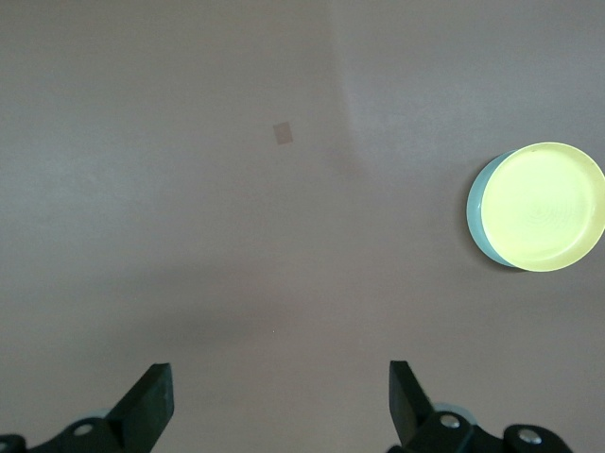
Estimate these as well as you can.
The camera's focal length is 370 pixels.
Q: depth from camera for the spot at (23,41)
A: About 52.7 centimetres.
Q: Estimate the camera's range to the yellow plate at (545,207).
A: About 54.2 centimetres.
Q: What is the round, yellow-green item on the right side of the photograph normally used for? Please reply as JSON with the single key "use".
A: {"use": "holding or serving food"}
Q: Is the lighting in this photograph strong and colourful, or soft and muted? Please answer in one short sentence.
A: The lighting is soft and muted, with faint shadows and gentle reflections.
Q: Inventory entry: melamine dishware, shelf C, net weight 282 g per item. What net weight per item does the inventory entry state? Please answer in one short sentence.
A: The stated net weight is 282 g per item.
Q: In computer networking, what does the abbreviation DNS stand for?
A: Domain Name System
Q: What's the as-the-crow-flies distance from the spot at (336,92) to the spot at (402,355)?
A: ~41.8 centimetres
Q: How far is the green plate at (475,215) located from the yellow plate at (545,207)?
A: I'd say 11.0 centimetres.
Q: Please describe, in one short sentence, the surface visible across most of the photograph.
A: It is a plain, smooth, greyish surface with a slight sheen.
